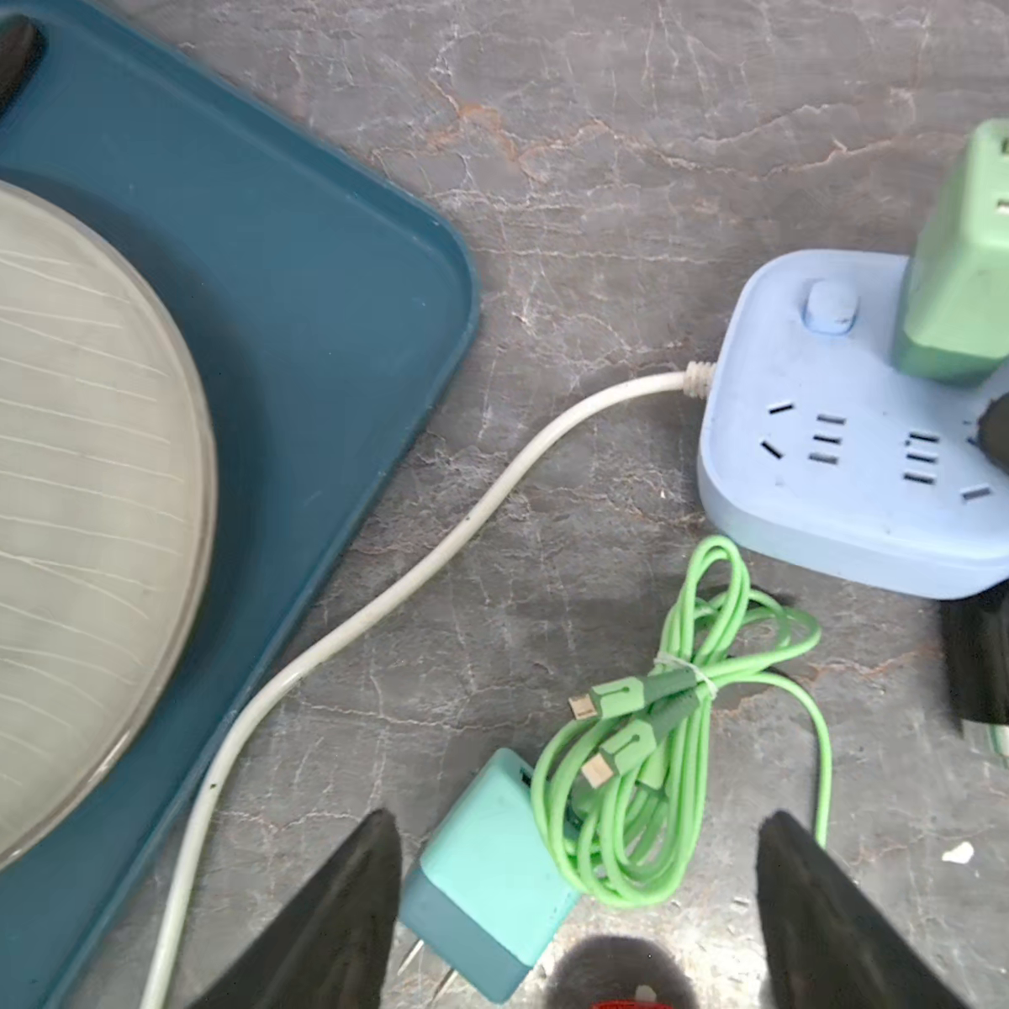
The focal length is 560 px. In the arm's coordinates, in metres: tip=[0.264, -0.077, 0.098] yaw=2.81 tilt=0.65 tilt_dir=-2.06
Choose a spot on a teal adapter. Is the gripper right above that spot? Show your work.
Teal adapter: at (491, 864)
Where the gripper would land: (556, 743)
Error right in the picture ≈ -0.018 m
Error up in the picture ≈ -0.028 m
Picture right, in the arm's axes = (cos(yaw), sin(yaw)) = (cos(2.81), sin(2.81)) = (-0.946, 0.326)
Picture up, in the arm's axes = (-sin(yaw), cos(yaw)) = (-0.326, -0.946)
Move = error right · picture right + error up · picture up = -0.018 · (-0.946, 0.326) + (-0.028) · (-0.326, -0.946) = (0.026, 0.021) m
Goal = tip + move = (0.264, -0.077) + (0.026, 0.021) = (0.290, -0.056) m
Distance to move = √(0.026² + 0.021²) = 0.033 m
Lined up (within 0.02 m)? 0.033 ≥ 0.02, so no
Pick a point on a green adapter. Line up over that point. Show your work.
Green adapter: at (993, 261)
Where the gripper would land: (556, 743)
Error right in the picture ≈ 0.088 m
Error up in the picture ≈ 0.102 m
Picture right, in the arm's axes = (cos(yaw), sin(yaw)) = (cos(2.81), sin(2.81)) = (-0.946, 0.326)
Picture up, in the arm's axes = (-sin(yaw), cos(yaw)) = (-0.326, -0.946)
Move = error right · picture right + error up · picture up = 0.088 · (-0.946, 0.326) + 0.102 · (-0.326, -0.946) = (-0.116, -0.068) m
Goal = tip + move = (0.264, -0.077) + (-0.116, -0.068) = (0.148, -0.145) m
Distance to move = √((-0.116)² + (-0.068)²) = 0.134 m
Already lined up (within 0.02 m)? 0.134 ≥ 0.02, so no
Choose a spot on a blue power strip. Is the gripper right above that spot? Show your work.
Blue power strip: at (871, 472)
Where the gripper would land: (556, 743)
Error right in the picture ≈ 0.078 m
Error up in the picture ≈ 0.067 m
Picture right, in the arm's axes = (cos(yaw), sin(yaw)) = (cos(2.81), sin(2.81)) = (-0.946, 0.326)
Picture up, in the arm's axes = (-sin(yaw), cos(yaw)) = (-0.326, -0.946)
Move = error right · picture right + error up · picture up = 0.078 · (-0.946, 0.326) + 0.067 · (-0.326, -0.946) = (-0.096, -0.038) m
Goal = tip + move = (0.264, -0.077) + (-0.096, -0.038) = (0.168, -0.115) m
Distance to move = √((-0.096)² + (-0.038)²) = 0.103 m
Lined up (within 0.02 m)? 0.103 ≥ 0.02, so no
